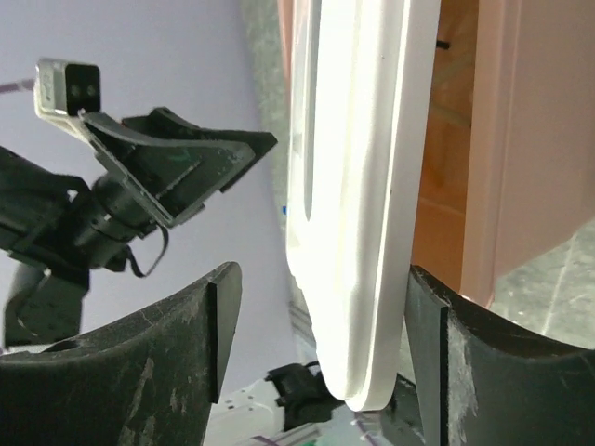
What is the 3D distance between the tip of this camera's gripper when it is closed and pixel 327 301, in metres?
0.020

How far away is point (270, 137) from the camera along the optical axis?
0.374m

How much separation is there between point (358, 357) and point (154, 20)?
83.1 cm

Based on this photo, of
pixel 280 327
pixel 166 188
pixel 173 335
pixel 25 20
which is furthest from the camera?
pixel 280 327

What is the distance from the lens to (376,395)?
0.479 ft

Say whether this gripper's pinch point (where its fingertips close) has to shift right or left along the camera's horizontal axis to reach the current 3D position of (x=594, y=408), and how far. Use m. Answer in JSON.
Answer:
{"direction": "right", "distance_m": 0.024}

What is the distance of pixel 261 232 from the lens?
34.96 inches

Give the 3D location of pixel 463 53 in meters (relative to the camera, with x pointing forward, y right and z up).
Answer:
(0.331, 0.142, 0.145)

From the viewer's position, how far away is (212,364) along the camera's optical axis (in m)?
0.121

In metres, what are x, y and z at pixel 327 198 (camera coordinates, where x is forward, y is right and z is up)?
(0.160, 0.012, 0.010)

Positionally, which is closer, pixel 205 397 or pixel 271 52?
pixel 205 397

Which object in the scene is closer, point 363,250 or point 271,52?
point 363,250

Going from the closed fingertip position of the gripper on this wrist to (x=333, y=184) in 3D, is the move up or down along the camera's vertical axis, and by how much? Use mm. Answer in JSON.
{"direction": "up", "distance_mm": 32}

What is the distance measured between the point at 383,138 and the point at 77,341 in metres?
0.094

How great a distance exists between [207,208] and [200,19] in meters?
0.378

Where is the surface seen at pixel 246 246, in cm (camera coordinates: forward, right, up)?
(87.7, -10.6, -5.1)

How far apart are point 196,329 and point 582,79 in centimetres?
24.0

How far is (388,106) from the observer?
0.120 m

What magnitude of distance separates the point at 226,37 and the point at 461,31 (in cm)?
62.5

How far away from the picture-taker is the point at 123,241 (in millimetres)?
379

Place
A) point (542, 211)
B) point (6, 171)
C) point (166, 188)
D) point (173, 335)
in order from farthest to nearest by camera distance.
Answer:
1. point (6, 171)
2. point (166, 188)
3. point (542, 211)
4. point (173, 335)

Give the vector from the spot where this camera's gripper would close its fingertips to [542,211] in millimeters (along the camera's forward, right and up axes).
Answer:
(78, 137, 25)

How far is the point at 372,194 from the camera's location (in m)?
0.128

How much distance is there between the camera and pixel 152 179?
31.2 centimetres

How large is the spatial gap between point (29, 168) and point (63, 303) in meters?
0.120

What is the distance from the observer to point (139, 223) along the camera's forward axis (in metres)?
0.366

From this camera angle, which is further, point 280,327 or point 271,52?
point 280,327
